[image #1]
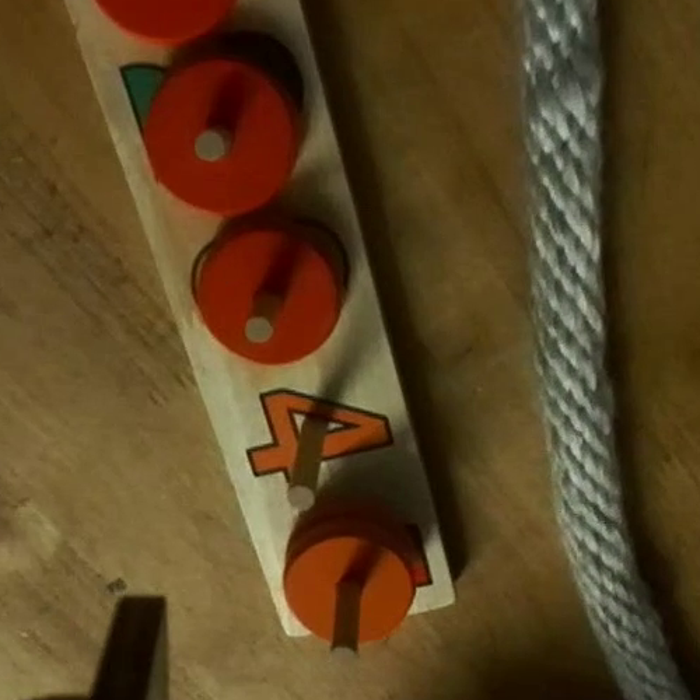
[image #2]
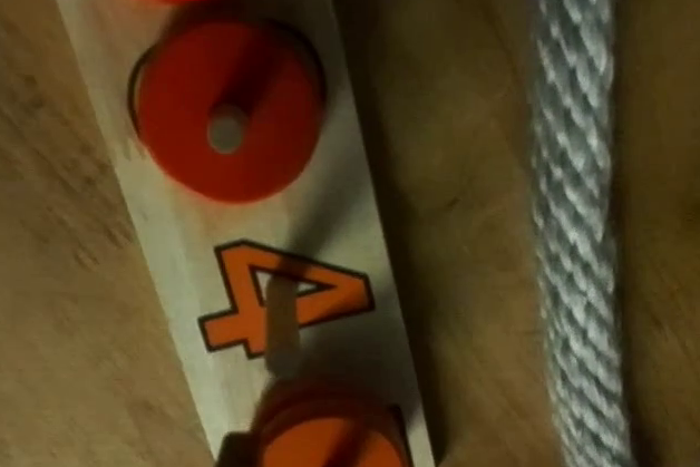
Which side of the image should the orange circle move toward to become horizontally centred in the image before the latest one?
Right

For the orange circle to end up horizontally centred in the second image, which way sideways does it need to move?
Right

